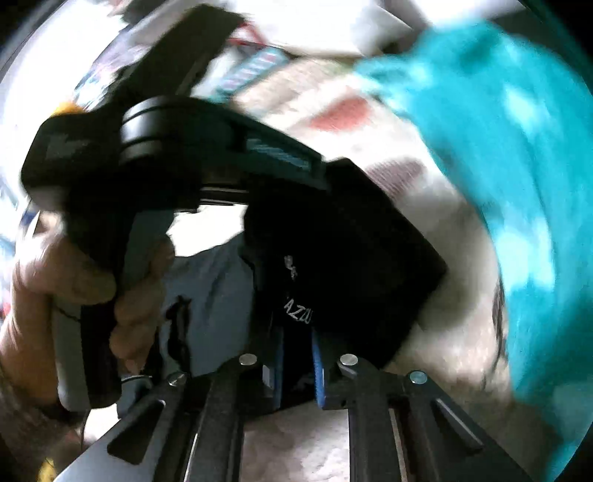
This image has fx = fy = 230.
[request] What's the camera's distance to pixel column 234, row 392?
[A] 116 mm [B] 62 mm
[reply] B
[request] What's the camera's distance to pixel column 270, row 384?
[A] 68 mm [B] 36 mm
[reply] A
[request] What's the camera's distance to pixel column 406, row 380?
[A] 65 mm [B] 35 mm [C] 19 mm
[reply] A
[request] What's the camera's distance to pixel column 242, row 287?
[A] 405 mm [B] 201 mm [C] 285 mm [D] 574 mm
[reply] B
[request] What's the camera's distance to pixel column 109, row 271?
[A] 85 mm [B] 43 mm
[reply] A
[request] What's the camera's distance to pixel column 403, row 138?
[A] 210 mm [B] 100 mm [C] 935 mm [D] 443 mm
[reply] A
